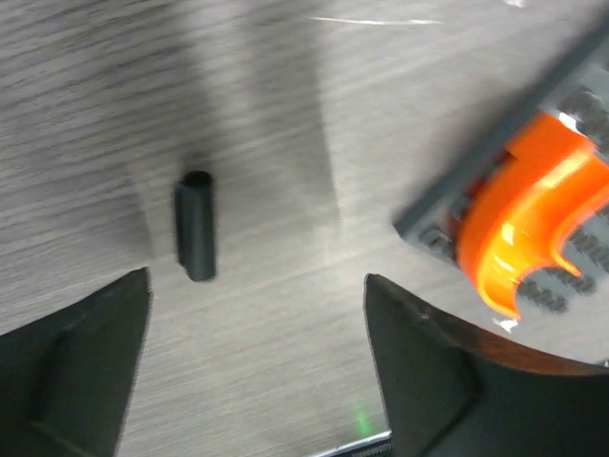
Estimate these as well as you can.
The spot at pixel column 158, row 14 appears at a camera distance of 102 mm.
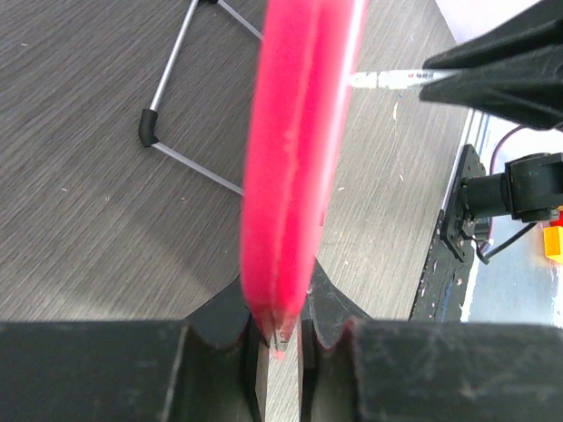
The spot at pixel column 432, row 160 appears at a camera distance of 561 mm.
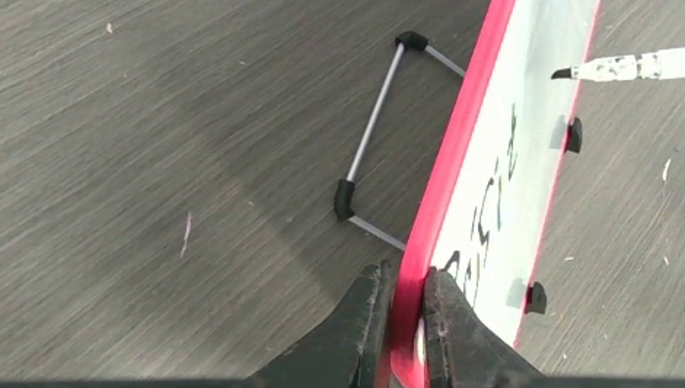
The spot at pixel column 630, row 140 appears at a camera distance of 555 mm.
